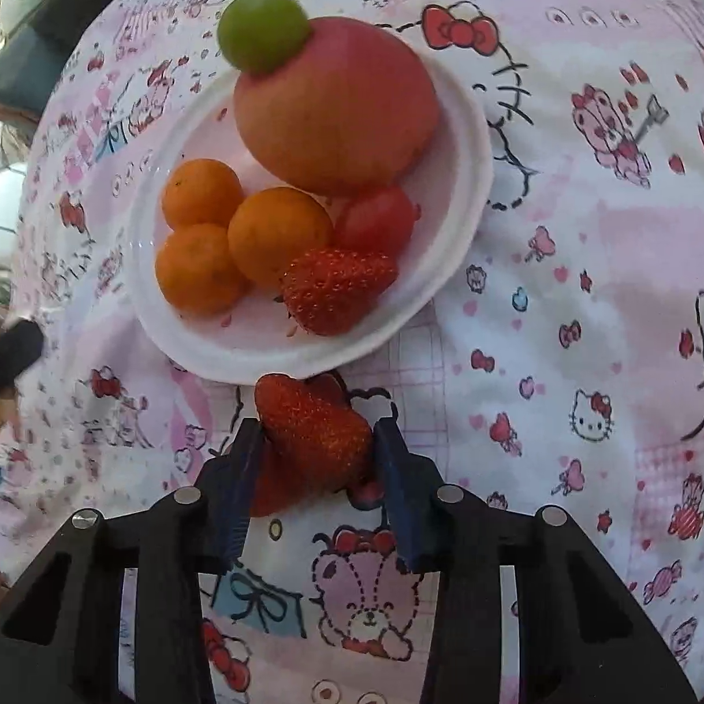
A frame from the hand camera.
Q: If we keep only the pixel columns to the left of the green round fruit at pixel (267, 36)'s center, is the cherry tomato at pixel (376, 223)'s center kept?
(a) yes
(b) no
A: (b) no
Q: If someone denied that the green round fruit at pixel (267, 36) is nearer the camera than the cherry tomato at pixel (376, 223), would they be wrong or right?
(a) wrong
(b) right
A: (a) wrong
